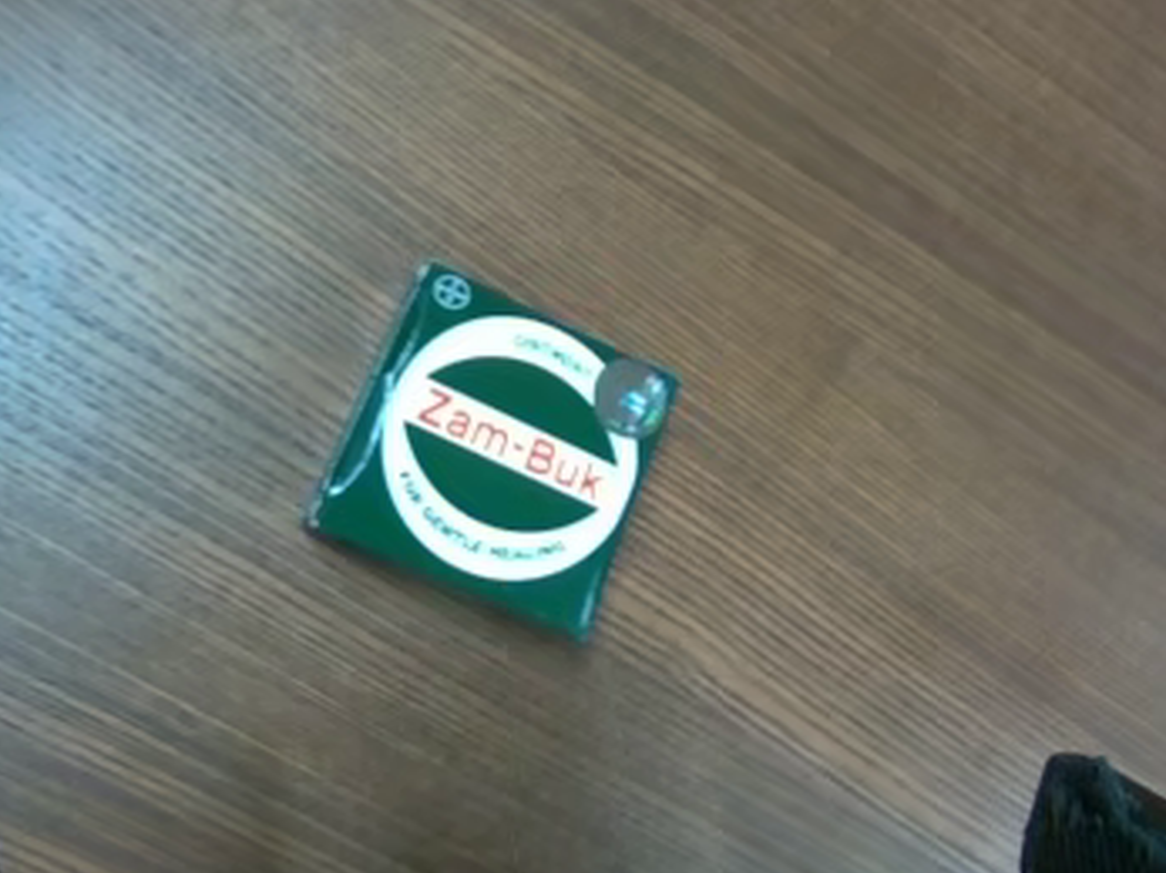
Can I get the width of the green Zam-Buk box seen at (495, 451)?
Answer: 6.2 centimetres
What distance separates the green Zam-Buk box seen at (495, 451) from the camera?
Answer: 22.9 centimetres
